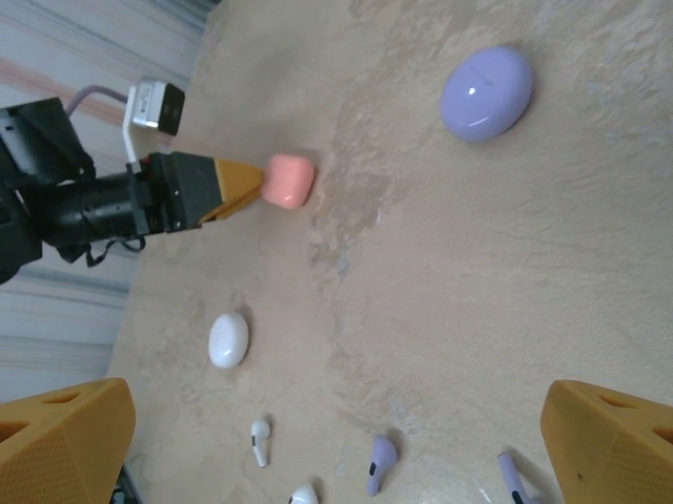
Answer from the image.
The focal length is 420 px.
Would you say my fingertips are to the left of the purple earbud at <381, 462>? Answer yes or no.

Yes.

For lining up with the white earbud at <260, 439>, which lateral direction is correct for the gripper?

Left.

Does moving the gripper forward 0.27 m result in the fingertips stopping short of the white earbud at <260, 439>? Answer yes or no.

No.

